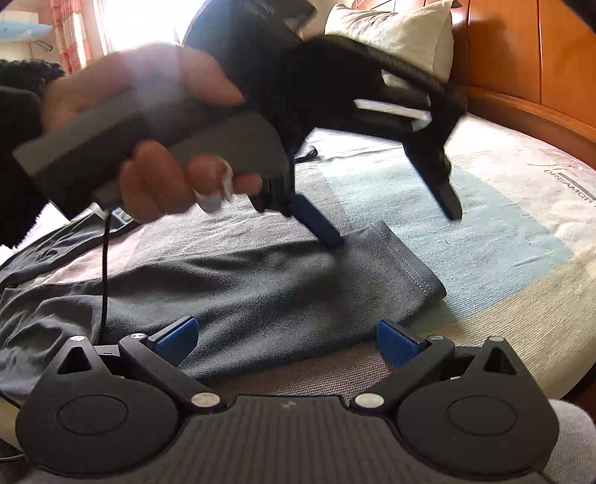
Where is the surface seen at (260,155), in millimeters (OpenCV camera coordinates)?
(-13, -47, 122)

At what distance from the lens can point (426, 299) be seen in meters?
0.151

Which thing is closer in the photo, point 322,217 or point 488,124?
point 322,217

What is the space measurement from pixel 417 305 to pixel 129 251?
30.4 cm

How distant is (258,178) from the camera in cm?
12.7

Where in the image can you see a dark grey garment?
[261,297]

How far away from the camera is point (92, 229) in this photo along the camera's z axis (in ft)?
1.252

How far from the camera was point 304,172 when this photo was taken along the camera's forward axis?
1.166ft

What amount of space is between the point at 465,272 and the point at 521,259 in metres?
0.055

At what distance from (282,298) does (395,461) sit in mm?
147

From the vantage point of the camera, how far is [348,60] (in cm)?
9.0

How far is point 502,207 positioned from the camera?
0.210m

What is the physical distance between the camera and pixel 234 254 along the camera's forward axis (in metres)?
0.232

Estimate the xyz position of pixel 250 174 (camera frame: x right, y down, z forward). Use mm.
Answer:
(-18, -37, 123)

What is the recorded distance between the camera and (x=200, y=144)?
0.102m

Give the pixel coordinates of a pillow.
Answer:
[390,33]

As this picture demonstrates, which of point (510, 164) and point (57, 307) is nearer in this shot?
point (57, 307)

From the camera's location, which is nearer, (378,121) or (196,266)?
(378,121)

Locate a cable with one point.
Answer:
[104, 260]

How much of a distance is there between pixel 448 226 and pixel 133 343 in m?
0.234
